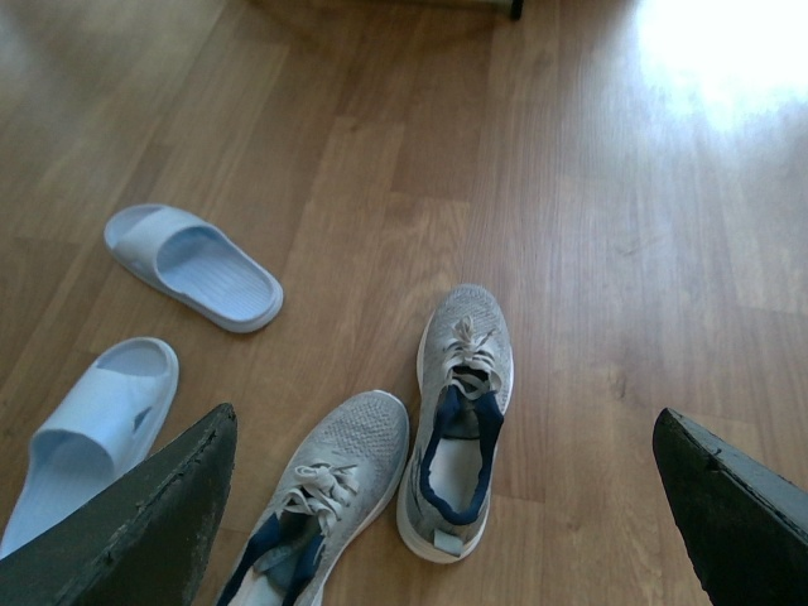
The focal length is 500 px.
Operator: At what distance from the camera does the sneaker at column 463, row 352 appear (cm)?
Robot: 46.5 cm
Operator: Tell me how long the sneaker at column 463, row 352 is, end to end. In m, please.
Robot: 0.267 m
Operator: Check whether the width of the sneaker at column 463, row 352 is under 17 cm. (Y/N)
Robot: Y
